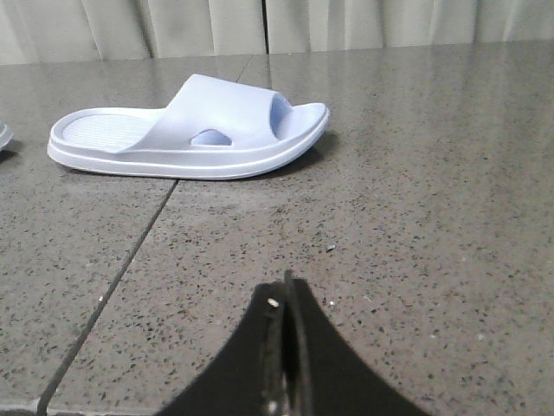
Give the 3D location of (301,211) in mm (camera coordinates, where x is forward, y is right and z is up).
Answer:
(282, 18, -9)

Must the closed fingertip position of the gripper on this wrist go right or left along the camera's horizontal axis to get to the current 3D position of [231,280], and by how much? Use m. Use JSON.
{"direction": "left", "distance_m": 0.026}

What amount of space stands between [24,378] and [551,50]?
27.74 inches

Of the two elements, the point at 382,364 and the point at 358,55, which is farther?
the point at 358,55

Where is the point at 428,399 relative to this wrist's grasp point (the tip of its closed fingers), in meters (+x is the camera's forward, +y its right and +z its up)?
(0.046, 0.055, -0.044)

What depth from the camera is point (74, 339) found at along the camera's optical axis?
0.201 m

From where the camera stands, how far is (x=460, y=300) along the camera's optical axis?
0.672 feet

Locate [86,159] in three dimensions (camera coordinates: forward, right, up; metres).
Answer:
(0.344, -0.151, 0.031)

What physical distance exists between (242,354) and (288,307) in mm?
20

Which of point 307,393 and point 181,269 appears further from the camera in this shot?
point 181,269

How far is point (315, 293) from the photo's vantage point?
0.706 ft

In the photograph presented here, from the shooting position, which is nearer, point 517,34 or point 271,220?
point 271,220

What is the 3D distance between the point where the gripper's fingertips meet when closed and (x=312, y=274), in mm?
113

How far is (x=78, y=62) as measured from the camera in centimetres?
73.8

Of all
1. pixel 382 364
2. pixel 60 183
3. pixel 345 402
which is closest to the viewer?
pixel 345 402

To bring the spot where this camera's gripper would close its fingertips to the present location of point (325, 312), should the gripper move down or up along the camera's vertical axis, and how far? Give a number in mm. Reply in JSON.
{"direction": "down", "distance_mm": 23}

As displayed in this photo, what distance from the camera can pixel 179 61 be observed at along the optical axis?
27.52 inches

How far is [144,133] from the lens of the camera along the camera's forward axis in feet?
1.178

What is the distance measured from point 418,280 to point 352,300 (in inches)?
1.47

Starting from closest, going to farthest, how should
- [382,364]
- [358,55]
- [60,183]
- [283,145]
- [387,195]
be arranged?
[382,364], [387,195], [283,145], [60,183], [358,55]

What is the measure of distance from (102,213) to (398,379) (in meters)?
0.221

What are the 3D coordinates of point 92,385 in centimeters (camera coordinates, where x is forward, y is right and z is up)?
(17.8, -7.5, -7.7)

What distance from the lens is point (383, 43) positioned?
688mm

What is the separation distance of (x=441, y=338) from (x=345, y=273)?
0.187 feet

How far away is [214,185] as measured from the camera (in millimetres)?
325

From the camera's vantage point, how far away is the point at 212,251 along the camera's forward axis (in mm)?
251
